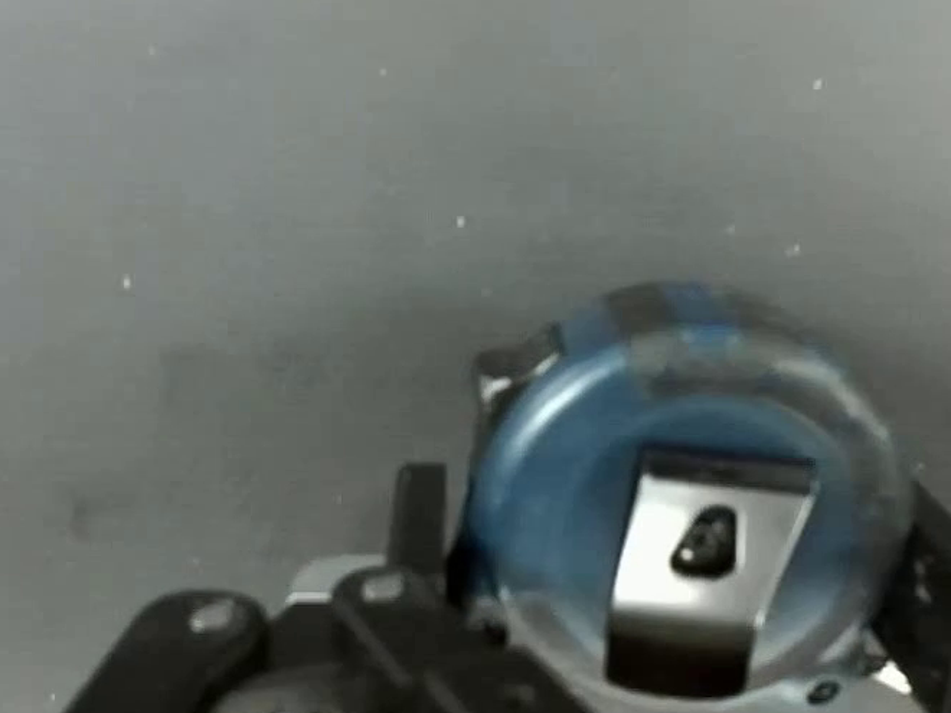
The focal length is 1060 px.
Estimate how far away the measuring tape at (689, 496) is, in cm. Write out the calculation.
Actual span ≈ 6.0 cm
Edges: (471, 467), (908, 515)
Apparent span = sqrt((908 - 471)^2 + (515 - 467)^2) = 440 px
Distance from the camera = focal length * actual span / apparent span = 1060 * 6.0 / 440 = 14.5 cm
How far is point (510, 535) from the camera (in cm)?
14.9
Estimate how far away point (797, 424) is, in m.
0.14
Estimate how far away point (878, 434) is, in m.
0.14
